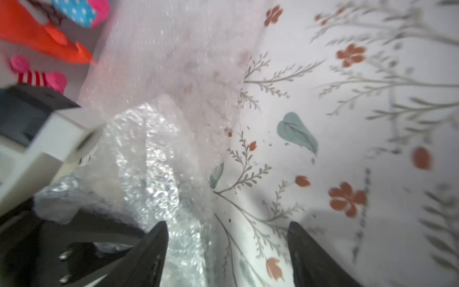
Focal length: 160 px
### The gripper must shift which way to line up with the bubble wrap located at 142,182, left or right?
left

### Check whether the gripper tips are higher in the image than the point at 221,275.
yes

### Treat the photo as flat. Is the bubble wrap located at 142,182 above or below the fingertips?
above

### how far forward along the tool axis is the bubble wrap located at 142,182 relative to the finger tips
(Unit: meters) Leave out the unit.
0.031

